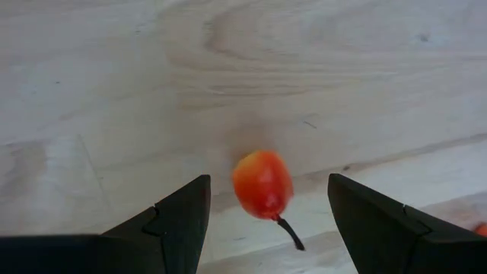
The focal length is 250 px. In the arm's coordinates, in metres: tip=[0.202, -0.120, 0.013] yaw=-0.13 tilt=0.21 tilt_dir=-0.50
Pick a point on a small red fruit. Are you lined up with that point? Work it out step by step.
Small red fruit: pixel (262, 183)
Where the gripper would land: (268, 182)
Error right in the picture ≈ -0.003 m
Error up in the picture ≈ 0.002 m
Picture right, in the arm's axes = (cos(yaw), sin(yaw)) = (cos(-0.13), sin(-0.13)) = (0.992, -0.130)
Picture up, in the arm's axes = (-sin(yaw), cos(yaw)) = (0.130, 0.992)
Move = error right × picture right + error up × picture up = -0.003 × (0.992, -0.130) + 0.002 × (0.130, 0.992) = (-0.003, 0.002) m
Target = tip + move = (0.202, -0.120) + (-0.003, 0.002) = (0.199, -0.118) m
Length of the move = √((-0.003)² + 0.002²) = 0.004 m
Lined up (within 0.02 m)? 0.004 < 0.02, so yes
